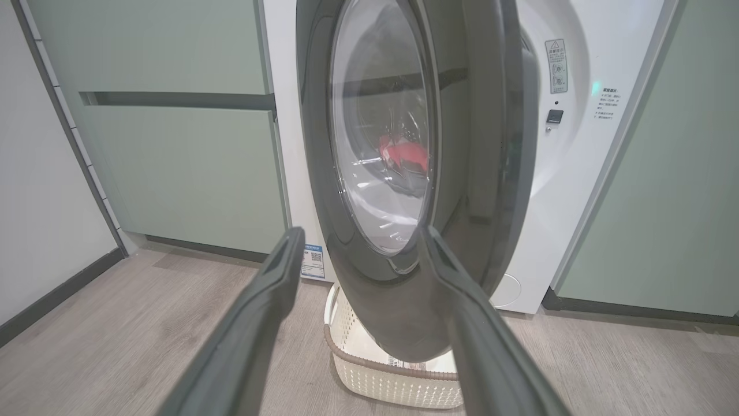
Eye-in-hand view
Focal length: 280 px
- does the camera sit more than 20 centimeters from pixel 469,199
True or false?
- false
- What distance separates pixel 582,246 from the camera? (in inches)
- It's roughly 23.6 inches from the lens.
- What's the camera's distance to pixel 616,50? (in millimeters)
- Around 410 millimeters.
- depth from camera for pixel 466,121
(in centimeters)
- It's 12.4 centimeters away.
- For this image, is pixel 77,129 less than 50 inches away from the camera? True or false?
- true
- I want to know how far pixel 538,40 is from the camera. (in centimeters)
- 44.1 centimeters from the camera.
